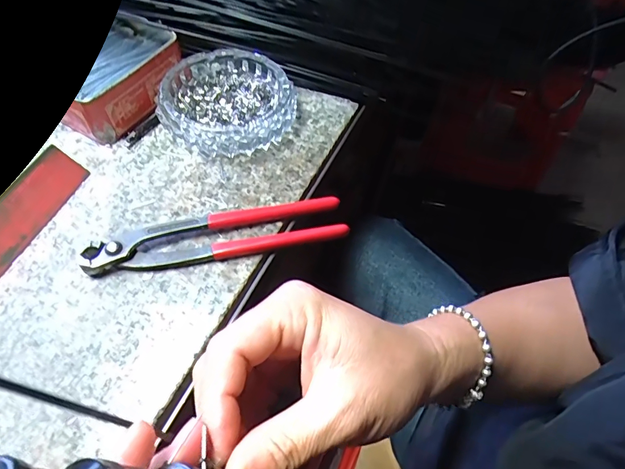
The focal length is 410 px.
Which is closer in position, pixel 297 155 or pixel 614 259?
pixel 614 259

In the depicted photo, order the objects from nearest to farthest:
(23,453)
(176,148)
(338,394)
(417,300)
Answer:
(338,394), (23,453), (176,148), (417,300)

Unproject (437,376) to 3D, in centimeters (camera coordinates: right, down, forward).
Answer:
(5.9, 6.7, 19.4)

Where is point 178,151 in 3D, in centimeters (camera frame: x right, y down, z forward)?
(-12.2, -7.5, 37.1)

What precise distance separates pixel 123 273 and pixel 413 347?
0.731ft

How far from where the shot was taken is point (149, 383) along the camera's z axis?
0.869 feet

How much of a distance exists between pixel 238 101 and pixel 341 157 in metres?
0.948

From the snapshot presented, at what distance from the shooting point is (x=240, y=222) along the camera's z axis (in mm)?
328

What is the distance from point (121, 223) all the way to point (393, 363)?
25.1cm

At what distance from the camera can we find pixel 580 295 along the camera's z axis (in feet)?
0.887

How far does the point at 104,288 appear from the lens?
298mm

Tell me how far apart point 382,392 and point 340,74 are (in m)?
0.330

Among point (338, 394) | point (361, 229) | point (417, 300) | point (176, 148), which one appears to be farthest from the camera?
point (361, 229)

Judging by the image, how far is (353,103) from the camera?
41.9cm

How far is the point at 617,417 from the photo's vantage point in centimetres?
19.8

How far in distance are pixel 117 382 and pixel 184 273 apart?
0.276 feet

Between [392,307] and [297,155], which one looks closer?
[297,155]

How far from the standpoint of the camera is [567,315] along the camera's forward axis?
0.258m

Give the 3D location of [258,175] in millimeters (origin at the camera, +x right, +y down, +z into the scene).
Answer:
(-48, -53, 363)

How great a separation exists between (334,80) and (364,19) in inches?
3.09

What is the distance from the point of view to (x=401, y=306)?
0.460 meters

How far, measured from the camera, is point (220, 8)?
0.402m
